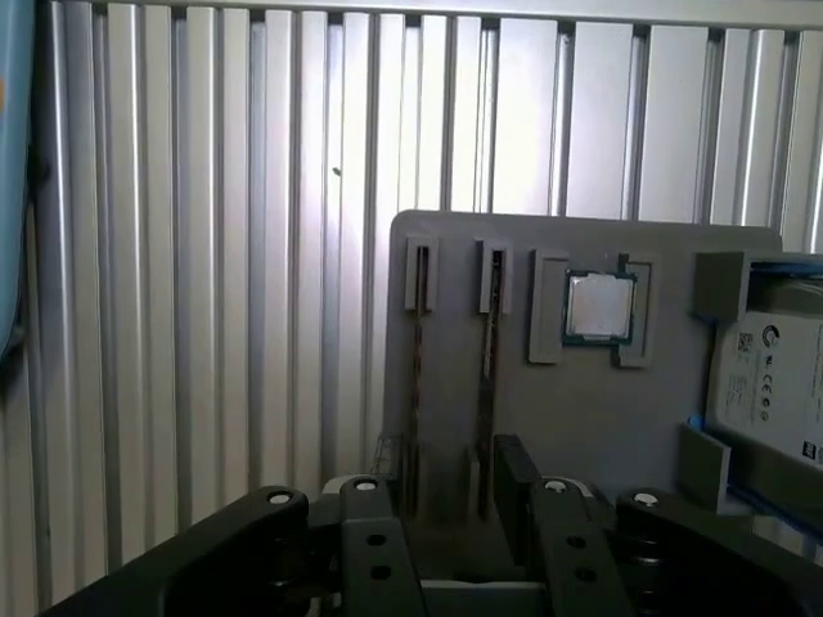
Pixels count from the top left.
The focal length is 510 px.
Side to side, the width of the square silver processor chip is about 0.032 meters.
